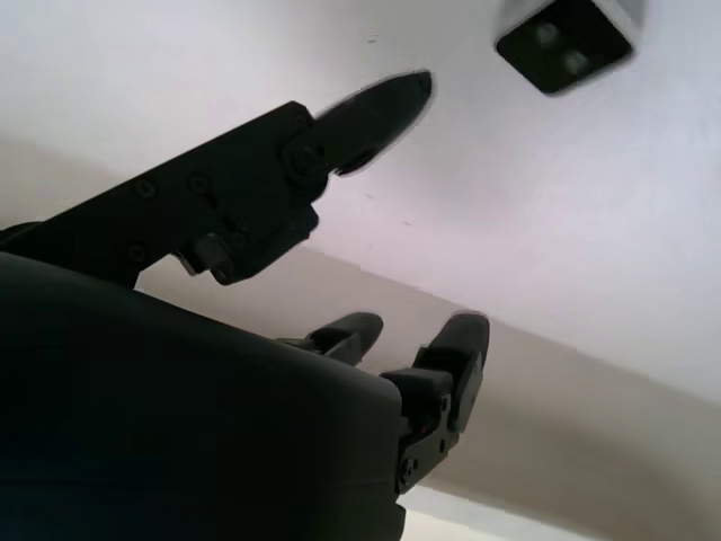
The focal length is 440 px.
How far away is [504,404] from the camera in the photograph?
74.0 centimetres

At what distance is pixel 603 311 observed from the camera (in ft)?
1.553

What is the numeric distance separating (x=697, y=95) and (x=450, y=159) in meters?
0.136

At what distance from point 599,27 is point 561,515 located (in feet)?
2.643

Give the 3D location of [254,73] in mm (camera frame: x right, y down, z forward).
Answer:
(-74, -125, 279)

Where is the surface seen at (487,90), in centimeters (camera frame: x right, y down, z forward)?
(6.1, -9.4, 22.9)

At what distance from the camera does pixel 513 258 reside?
413mm

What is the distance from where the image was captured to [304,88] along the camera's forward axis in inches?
10.93

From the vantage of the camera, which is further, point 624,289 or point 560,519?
point 560,519

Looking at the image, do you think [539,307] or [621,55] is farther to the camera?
[539,307]

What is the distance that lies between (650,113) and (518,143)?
0.225 ft

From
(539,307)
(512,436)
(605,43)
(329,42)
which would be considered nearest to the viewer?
(605,43)

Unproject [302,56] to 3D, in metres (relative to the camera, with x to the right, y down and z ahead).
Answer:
(-0.039, -0.123, 0.253)

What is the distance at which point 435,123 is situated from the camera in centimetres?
26.6

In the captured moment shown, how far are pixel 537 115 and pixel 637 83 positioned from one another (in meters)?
0.048

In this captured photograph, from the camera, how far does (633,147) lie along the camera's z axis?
23.7cm

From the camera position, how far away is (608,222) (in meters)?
0.312

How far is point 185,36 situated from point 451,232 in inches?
9.87

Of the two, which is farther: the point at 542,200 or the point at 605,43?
the point at 542,200

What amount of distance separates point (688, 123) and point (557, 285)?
249 millimetres

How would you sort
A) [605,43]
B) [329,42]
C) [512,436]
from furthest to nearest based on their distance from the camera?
[512,436]
[329,42]
[605,43]

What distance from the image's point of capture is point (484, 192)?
321mm

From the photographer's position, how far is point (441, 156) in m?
0.295
